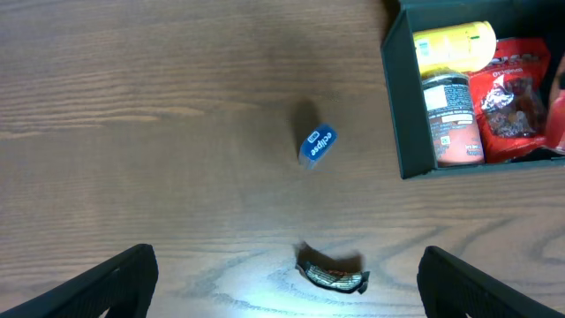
[request] the camera and the point at <168, 156> less than 80 centimeters apart?
A. No
B. Yes
[reply] B. Yes
[request] I want to know how far the point at <530, 295> is from the camera.
A. 19 centimeters
B. 33 centimeters
[reply] B. 33 centimeters
[request] Quick one: depth of the point at <44, 233>?
A. 16 centimeters
B. 35 centimeters
[reply] B. 35 centimeters
[request] Please tell me the depth of the point at <244, 112> as seen from the camera.
A. 27 centimeters
B. 38 centimeters
[reply] B. 38 centimeters
